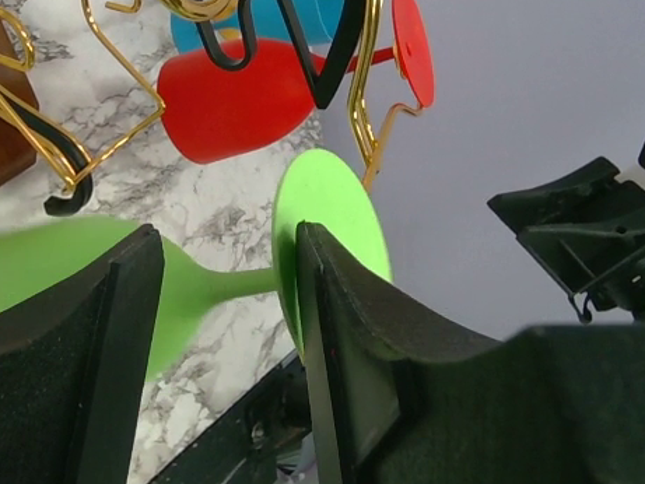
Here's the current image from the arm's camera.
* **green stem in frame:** Y
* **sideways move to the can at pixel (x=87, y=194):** no can in this image
